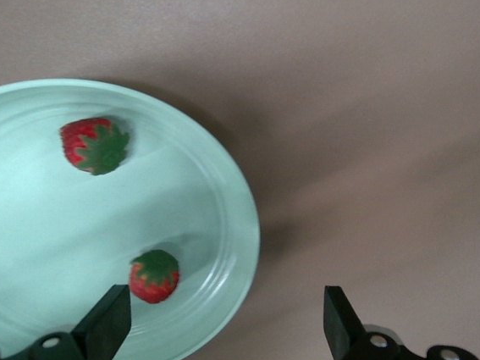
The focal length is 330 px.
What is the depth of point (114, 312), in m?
0.13
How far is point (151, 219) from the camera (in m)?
0.21
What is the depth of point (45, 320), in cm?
21.5
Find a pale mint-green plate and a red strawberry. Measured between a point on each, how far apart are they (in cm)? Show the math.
Pale mint-green plate: pixel (61, 230), depth ~ 20.2 cm
Red strawberry: pixel (95, 144), depth ~ 16.8 cm
Offset in the image plane ~ 6.3 cm
Depth offset = 20.2 - 16.8 = 3.4 cm
Total distance = sqrt(offset in the image plane**2 + depth offset**2) = sqrt(6.3**2 + 3.4**2) = 7.2 cm
